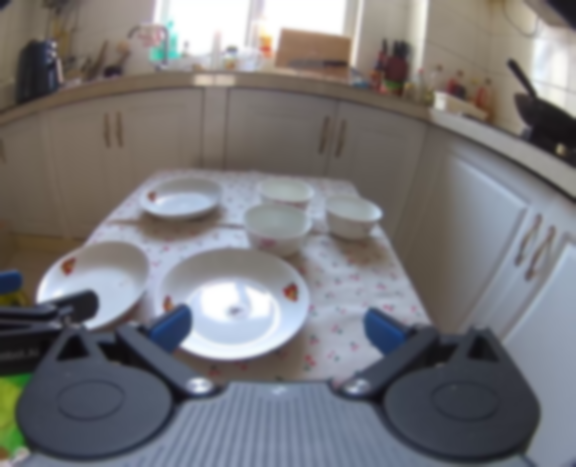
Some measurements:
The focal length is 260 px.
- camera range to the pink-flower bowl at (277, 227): 46 cm.
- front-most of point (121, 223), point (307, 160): Point (121, 223).
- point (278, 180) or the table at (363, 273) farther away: Point (278, 180).
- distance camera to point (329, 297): 36 cm.
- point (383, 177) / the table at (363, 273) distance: 72 cm.
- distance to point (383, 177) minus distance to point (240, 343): 71 cm.
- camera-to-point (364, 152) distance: 92 cm.
